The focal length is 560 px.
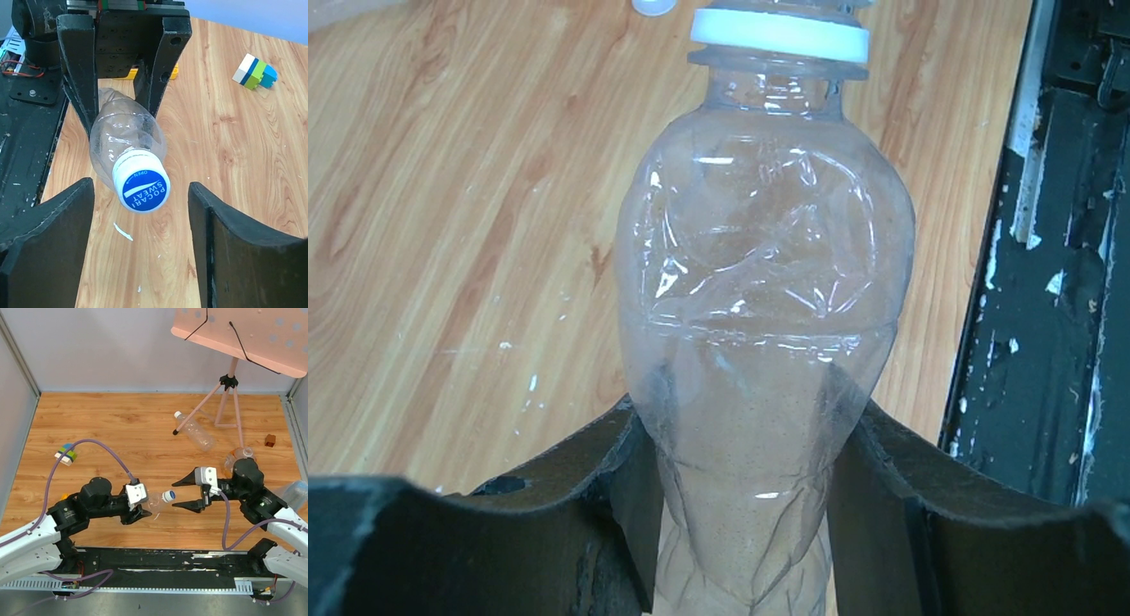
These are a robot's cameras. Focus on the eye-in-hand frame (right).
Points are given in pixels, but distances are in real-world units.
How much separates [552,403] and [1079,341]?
28.0 centimetres

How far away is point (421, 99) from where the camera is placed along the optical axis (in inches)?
14.32

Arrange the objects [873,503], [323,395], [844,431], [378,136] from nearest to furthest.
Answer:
[873,503], [844,431], [323,395], [378,136]

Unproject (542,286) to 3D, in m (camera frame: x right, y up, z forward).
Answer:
(-0.098, 0.012, 0.318)

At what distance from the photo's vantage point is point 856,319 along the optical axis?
0.330 ft

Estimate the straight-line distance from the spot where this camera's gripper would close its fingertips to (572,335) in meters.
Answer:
0.181

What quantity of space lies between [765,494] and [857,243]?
0.052 meters

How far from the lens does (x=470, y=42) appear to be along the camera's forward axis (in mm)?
374

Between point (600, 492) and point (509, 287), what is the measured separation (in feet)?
0.870

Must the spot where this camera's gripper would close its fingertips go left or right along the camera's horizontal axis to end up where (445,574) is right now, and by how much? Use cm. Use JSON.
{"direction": "left", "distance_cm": 3.0}

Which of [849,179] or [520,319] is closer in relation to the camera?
[849,179]

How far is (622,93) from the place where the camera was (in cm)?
35.1

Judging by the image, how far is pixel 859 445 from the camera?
9.6 centimetres

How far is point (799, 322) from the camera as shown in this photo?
101mm

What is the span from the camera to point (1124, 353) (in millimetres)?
273

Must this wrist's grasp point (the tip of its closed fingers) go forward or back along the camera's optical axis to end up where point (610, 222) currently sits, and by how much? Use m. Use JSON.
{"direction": "forward", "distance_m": 0.177}

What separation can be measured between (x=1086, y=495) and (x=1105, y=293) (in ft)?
0.353

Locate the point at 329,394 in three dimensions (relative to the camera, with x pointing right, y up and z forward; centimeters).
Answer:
(-21.0, -4.7, 31.1)

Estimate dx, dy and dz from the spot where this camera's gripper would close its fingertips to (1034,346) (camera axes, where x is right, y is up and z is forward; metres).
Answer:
(0.158, -0.002, 0.133)

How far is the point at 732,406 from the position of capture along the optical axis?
0.104 meters

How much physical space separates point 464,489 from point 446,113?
229 mm

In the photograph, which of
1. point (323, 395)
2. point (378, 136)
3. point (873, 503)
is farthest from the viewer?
point (378, 136)

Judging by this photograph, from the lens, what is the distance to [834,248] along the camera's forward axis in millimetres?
100

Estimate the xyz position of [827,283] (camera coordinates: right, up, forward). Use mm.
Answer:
(20, 5, 100)

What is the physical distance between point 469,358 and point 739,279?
253 mm

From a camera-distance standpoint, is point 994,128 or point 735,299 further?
point 994,128

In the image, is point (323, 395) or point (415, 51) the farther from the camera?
point (415, 51)
